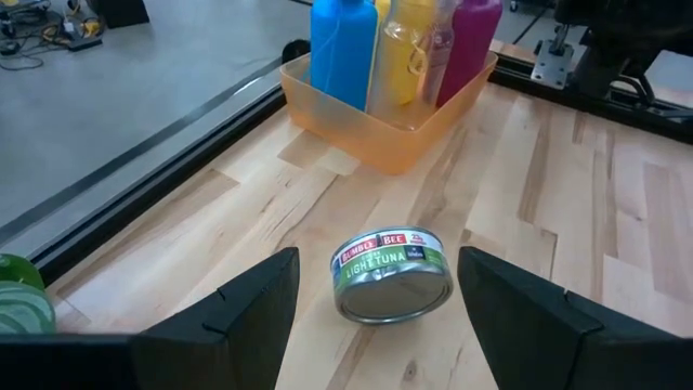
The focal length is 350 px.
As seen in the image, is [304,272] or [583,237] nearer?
[304,272]

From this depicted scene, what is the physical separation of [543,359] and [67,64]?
2.863m

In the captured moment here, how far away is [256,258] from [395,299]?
132mm

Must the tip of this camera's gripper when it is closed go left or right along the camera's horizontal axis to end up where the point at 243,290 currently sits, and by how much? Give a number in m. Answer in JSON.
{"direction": "left", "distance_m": 0.033}

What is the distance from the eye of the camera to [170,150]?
1680 millimetres

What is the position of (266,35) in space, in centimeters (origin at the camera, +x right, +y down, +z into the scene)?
(-62.4, -123.2, 263.5)

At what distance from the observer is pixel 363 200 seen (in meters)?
0.368

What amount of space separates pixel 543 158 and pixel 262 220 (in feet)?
1.150

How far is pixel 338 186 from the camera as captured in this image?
1.243ft

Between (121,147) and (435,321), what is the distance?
1.847 metres

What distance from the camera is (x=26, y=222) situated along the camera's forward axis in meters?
1.346

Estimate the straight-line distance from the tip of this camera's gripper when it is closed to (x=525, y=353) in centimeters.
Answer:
4.7

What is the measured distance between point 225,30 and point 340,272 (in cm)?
289.4

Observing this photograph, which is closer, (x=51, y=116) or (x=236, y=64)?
(x=51, y=116)

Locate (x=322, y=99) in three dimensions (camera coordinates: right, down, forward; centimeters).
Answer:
(-3.0, -10.9, 38.5)

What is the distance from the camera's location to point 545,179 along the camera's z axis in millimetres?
414

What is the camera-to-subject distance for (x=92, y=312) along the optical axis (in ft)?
0.867

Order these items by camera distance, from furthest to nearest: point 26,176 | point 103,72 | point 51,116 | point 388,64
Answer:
point 103,72 > point 51,116 > point 26,176 > point 388,64

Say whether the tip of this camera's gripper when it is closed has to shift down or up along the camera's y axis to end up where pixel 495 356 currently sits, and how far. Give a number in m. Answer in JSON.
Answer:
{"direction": "down", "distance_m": 0.020}

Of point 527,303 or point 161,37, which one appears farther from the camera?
point 161,37

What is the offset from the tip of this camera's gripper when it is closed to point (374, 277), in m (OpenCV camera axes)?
(0.005, 0.031, 0.113)

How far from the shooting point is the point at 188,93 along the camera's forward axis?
6.647 ft

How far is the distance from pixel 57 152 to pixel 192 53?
1095mm

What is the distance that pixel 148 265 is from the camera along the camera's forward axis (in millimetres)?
295

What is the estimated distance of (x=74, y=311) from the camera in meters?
0.264

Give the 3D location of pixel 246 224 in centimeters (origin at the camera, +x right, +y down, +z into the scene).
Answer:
(-9.8, 2.5, 33.4)

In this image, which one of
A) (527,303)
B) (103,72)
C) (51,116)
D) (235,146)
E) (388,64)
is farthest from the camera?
(103,72)
